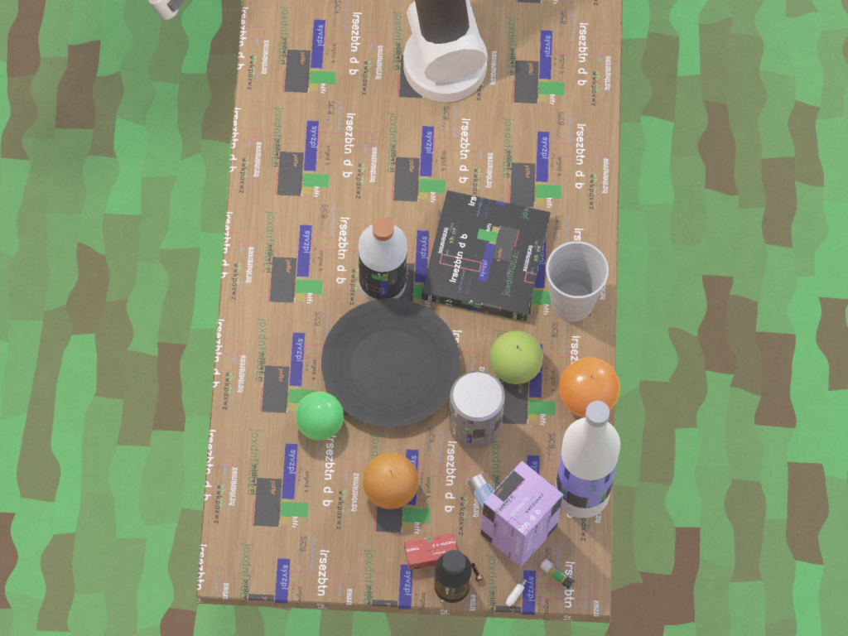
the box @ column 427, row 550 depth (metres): 4.00
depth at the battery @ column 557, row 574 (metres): 4.00
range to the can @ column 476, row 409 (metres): 3.99
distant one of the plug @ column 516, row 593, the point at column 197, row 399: point at column 197, row 399
